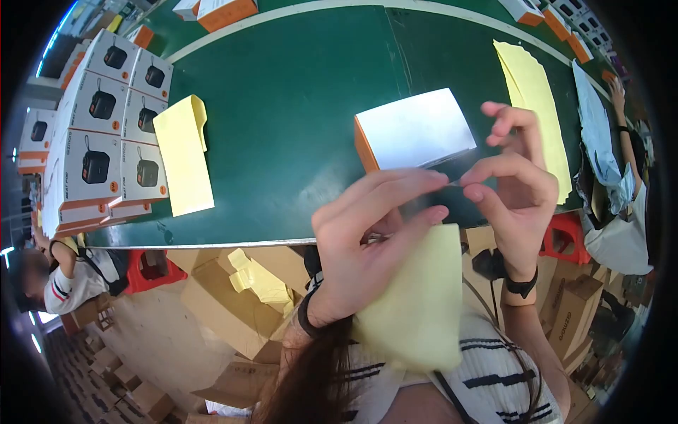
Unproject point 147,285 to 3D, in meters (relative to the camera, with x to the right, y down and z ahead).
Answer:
(-1.095, 0.412, 0.896)

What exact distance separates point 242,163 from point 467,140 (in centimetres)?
28.6

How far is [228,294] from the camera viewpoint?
1097mm

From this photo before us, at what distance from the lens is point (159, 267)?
4.210 feet

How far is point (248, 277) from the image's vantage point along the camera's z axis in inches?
43.01

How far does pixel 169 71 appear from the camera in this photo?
274mm

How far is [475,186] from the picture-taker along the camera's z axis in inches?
4.59

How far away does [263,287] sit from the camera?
1.105 metres

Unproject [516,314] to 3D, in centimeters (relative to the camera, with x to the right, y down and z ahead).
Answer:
(29.1, 15.4, 22.0)

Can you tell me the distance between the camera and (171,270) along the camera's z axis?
106.9 cm

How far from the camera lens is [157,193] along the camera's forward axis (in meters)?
0.286

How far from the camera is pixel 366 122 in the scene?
0.164m

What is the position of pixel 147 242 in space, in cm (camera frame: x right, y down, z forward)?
(-38.7, 5.5, 33.5)
